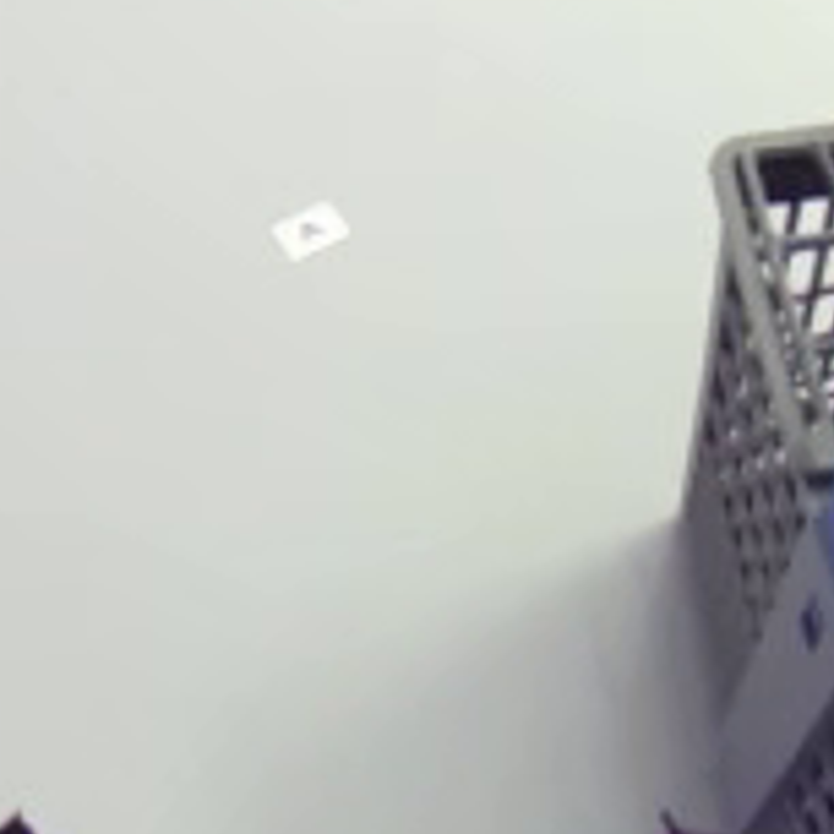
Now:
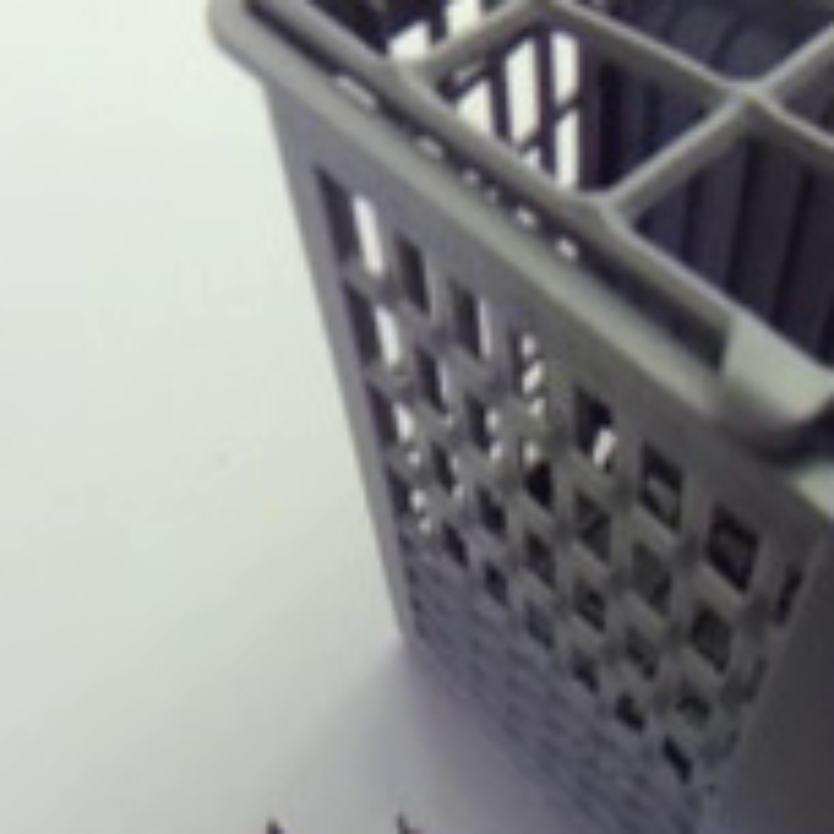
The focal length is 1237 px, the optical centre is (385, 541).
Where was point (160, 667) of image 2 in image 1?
[449, 500]
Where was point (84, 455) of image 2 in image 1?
[421, 342]
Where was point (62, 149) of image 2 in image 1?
[434, 104]
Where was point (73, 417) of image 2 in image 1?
[417, 312]
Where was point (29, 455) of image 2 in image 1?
[381, 332]
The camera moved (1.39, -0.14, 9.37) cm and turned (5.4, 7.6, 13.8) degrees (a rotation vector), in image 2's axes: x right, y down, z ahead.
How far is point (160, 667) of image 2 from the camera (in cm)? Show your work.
Match in image 1: (449, 500)
Lens distortion: small
Without the rotation = (449, 500) rotated by (-5.4, -7.6, -13.8) degrees = (288, 621)
Shift in x = 288 - 160 = 128 px
Pixels from centre = 288 - 385 = -97 px
Depth = (focal length · move right - pixels from centre · move ahead) / shift = (1237 · 1.39 - (-97) · 9.37) / 128 = (1719.43 - (-908.89)) / 128 = 2628.32 / 128 = 20.5 cm
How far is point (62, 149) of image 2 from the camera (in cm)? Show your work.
Match in image 1: (434, 104)
Lens distortion: too large to triangulate
Depth ≈ 26.4 cm
